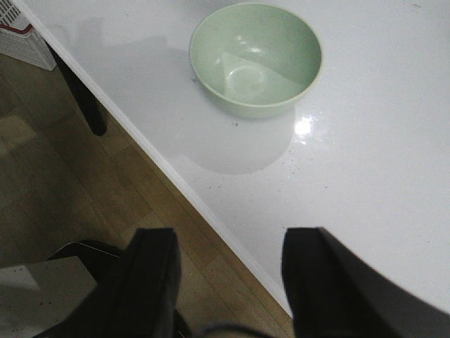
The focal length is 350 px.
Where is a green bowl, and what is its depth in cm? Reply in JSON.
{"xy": [255, 54], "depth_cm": 40.8}
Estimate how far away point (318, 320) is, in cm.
7.6
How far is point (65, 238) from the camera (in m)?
1.103
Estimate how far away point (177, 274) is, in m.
0.106
